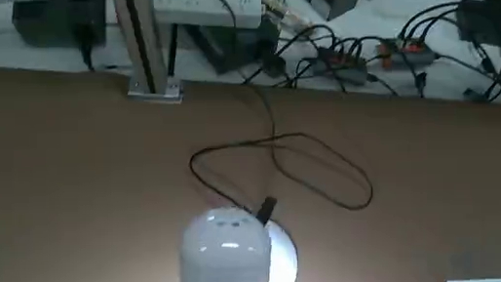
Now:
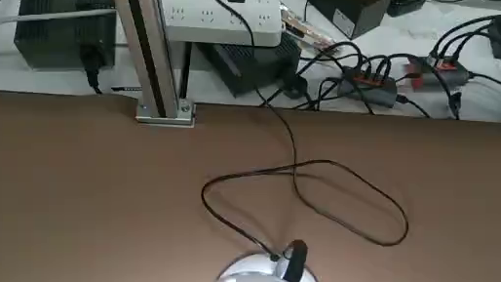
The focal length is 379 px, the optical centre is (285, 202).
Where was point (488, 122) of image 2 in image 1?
[449, 100]
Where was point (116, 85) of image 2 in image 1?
[109, 63]
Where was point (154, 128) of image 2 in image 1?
[145, 103]
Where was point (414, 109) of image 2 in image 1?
[383, 87]
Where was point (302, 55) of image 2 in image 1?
[281, 35]
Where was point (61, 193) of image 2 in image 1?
[63, 162]
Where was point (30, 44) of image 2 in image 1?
[26, 23]
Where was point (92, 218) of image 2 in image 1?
[91, 184]
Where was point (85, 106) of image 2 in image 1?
[80, 83]
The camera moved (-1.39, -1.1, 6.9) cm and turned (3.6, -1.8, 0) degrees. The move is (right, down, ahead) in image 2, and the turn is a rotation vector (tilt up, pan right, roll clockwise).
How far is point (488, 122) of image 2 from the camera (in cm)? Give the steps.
Same point in image 1: (449, 100)
Lens distortion: small
Without the rotation = (449, 100) rotated by (-3.6, 1.8, 0) degrees = (461, 124)
Shift in x = 461 - 488 = -27 px
Pixels from centre = 461 - 285 = 176 px
Depth = (focal length · move right - pixels from centre · move ahead) / shift = (379 · (-1.39) - 176 · 6.9) / (-27) = (-526.81 - 1214.4) / (-27) = -1741.21 / (-27) = 64.5 cm
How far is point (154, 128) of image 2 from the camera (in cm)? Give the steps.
Same point in image 1: (145, 103)
Lens distortion: small
Without the rotation = (145, 103) rotated by (-3.6, 1.8, 0) degrees = (160, 129)
Shift in x = 160 - 154 = 6 px, too small to triangulate
Depth ≈ 55.1 cm
